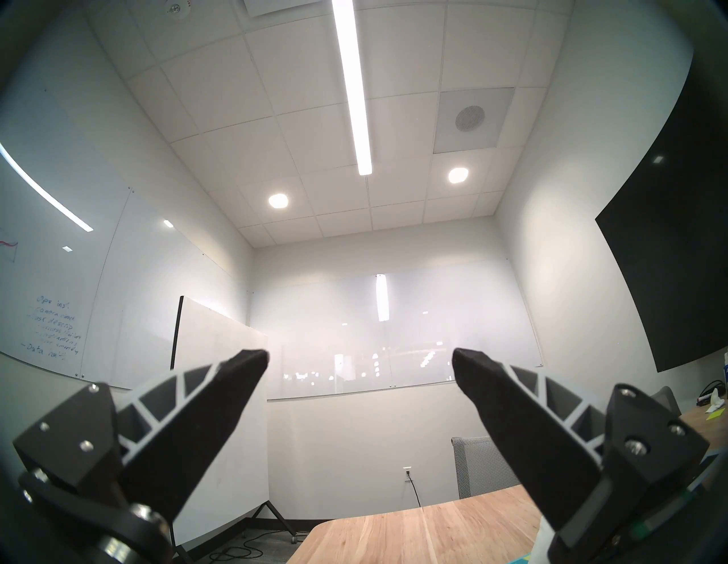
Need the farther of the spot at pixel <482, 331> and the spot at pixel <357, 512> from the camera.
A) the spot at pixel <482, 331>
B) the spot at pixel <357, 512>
A) the spot at pixel <482, 331>
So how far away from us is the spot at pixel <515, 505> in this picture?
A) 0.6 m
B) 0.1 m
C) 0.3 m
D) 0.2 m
A) 0.6 m
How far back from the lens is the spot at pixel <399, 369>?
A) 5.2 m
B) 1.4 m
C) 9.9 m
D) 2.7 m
D) 2.7 m
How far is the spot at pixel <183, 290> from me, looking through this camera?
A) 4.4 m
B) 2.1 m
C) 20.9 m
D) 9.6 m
B) 2.1 m
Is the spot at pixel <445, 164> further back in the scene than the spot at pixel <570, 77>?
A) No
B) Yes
B) Yes
